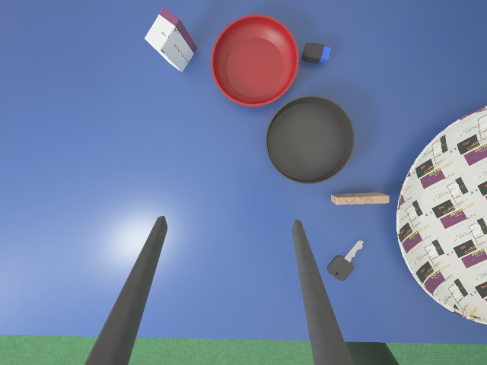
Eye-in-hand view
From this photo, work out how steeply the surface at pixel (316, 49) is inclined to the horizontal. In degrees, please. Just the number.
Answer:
0
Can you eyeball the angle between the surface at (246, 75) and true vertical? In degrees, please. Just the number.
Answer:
90
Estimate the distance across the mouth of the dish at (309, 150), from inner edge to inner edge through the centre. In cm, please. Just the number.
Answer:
9
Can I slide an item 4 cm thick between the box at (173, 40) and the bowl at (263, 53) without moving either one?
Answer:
No.
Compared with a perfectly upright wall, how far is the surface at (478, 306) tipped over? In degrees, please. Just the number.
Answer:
64
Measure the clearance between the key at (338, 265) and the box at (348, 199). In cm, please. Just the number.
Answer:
5
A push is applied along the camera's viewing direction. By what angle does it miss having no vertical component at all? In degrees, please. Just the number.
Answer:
82
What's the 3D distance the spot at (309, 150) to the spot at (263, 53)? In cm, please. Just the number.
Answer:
13
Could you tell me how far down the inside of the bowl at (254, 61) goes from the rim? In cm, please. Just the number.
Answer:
2
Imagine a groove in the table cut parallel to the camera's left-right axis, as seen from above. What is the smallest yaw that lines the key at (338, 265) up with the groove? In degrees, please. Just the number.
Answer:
55
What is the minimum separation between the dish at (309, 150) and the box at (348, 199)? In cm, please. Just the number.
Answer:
2
